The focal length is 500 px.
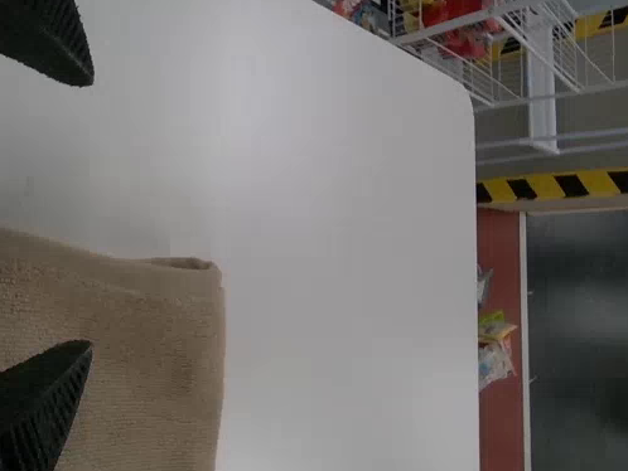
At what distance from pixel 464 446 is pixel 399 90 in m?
0.39

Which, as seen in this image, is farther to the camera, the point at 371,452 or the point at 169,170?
the point at 371,452

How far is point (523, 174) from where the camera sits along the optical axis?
2093 mm

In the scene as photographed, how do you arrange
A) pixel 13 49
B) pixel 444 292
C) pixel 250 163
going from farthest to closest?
pixel 444 292
pixel 250 163
pixel 13 49

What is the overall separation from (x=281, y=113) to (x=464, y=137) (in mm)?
296

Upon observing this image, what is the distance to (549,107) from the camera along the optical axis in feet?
6.08

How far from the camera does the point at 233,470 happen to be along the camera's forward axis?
1.064ft

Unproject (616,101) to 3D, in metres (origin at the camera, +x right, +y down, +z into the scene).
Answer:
(1.143, -0.511, 1.893)

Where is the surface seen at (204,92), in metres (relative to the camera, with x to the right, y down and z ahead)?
(-0.069, -0.091, 0.307)

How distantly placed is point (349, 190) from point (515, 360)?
108.38 inches

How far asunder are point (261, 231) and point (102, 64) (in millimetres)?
146

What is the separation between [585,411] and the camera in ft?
12.63

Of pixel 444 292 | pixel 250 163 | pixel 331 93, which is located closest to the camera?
pixel 250 163

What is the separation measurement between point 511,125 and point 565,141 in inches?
9.43

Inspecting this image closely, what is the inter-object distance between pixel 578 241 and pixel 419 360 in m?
3.85

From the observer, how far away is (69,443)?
24.2 cm

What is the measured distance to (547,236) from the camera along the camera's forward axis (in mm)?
3320

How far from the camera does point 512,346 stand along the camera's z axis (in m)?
2.82

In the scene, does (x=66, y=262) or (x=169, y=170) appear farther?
(x=169, y=170)

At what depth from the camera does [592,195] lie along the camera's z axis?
195.5 cm

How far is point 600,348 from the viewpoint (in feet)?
13.98

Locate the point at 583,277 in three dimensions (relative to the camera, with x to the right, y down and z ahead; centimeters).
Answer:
(207.5, 32.3, 392.0)

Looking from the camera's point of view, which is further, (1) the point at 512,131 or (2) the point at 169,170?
(1) the point at 512,131
